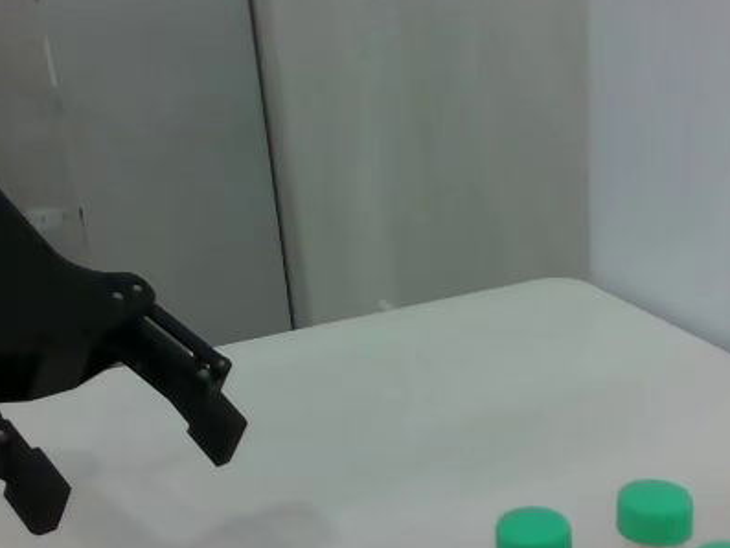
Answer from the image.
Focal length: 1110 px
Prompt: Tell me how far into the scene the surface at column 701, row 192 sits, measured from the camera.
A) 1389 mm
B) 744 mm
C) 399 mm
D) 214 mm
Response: B) 744 mm

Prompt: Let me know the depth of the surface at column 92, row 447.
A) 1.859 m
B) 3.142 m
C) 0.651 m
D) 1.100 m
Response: C) 0.651 m

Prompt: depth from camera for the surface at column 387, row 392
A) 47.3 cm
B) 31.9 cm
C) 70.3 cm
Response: C) 70.3 cm

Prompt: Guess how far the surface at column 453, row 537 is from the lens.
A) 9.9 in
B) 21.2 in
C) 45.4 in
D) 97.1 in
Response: B) 21.2 in

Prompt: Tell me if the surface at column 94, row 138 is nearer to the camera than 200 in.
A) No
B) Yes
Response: B) Yes

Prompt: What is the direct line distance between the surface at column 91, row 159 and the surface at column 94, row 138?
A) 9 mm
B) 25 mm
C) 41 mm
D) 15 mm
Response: C) 41 mm

